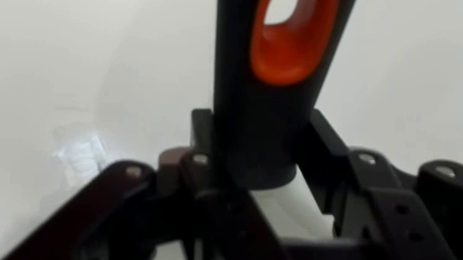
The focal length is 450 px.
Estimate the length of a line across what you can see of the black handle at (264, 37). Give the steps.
Actual size ≈ 3.4 cm
Opposite edges: (217, 22), (331, 60)
Apparent size = √((331 − 217)² + (60 − 22)²) = 120 px
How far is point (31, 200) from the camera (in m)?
0.324
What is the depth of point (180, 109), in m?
0.318
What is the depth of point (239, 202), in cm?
10.0
